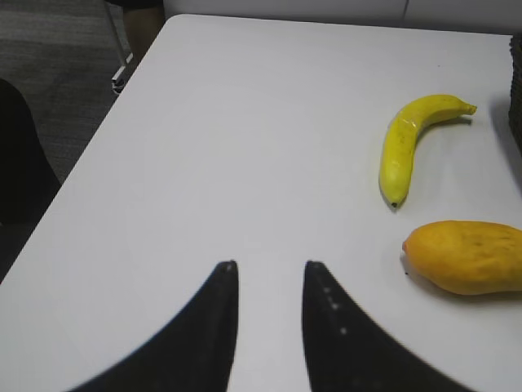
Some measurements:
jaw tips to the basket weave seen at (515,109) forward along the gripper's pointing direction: 12.5 in
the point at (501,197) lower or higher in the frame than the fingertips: higher
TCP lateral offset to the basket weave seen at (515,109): right: 10.1 in
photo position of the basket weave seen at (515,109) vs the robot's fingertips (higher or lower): higher
